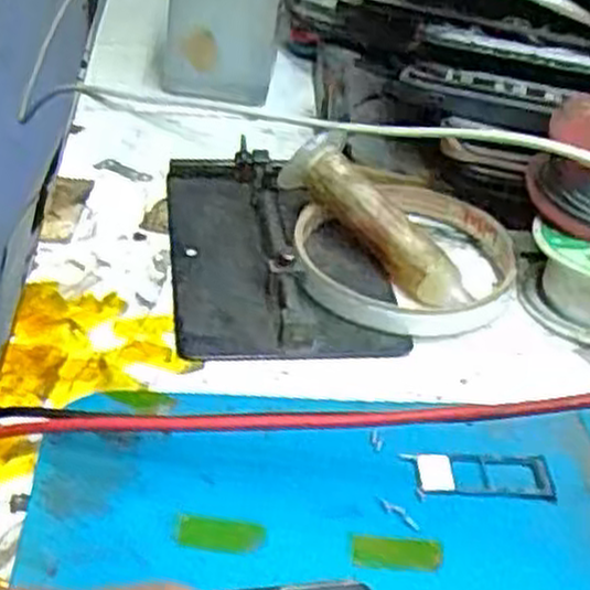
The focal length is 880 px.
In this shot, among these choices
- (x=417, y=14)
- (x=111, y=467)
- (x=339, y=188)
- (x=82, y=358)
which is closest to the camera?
(x=111, y=467)

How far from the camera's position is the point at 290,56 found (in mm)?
508

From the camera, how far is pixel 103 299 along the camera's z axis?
309 millimetres

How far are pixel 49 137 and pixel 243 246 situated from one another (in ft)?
3.85

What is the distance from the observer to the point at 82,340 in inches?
11.43

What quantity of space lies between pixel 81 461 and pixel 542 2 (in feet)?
0.86

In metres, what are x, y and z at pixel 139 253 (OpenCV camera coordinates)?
(-0.059, -0.016, 0.333)

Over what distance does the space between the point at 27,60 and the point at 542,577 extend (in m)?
1.39

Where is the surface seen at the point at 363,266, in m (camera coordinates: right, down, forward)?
(0.026, -0.011, 0.336)

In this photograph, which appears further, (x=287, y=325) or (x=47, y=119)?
(x=47, y=119)

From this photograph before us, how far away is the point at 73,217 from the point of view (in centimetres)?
34.9

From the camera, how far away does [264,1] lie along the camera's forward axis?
1.366ft

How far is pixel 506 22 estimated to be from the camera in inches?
15.02

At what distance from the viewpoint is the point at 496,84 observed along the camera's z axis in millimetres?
358

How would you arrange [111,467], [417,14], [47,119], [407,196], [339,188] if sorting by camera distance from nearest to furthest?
[111,467] → [339,188] → [407,196] → [417,14] → [47,119]

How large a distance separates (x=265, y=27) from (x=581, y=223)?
0.623 feet

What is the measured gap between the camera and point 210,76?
1.451ft

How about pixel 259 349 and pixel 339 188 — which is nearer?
pixel 259 349

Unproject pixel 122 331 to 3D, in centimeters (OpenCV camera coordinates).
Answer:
(-5.8, 1.2, 29.6)

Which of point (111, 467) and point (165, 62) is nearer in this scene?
point (111, 467)

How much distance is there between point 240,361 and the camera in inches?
11.34

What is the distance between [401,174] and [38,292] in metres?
0.16

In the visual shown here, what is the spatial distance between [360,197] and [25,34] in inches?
49.71
